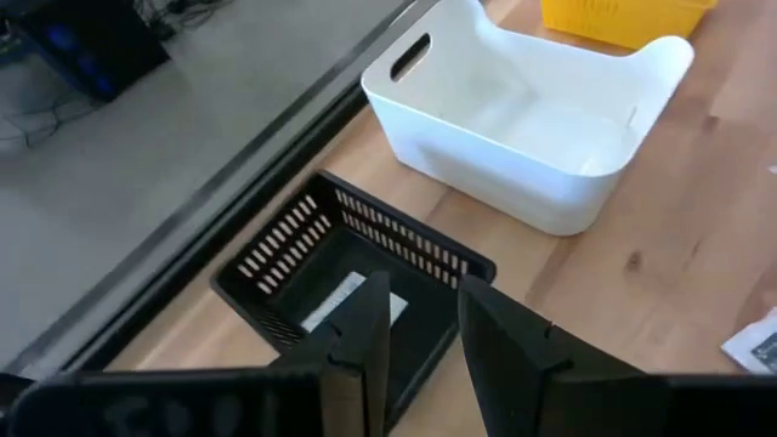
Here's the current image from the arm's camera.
What advance is still needed to bring the fingertips level with the small black slatted plastic bin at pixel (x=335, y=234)? A rough figure will do.
20 centimeters
Give the horizontal offset in the image from the fingertips to the small black slatted plastic bin. A rough figure will do.
Left by 6 centimeters
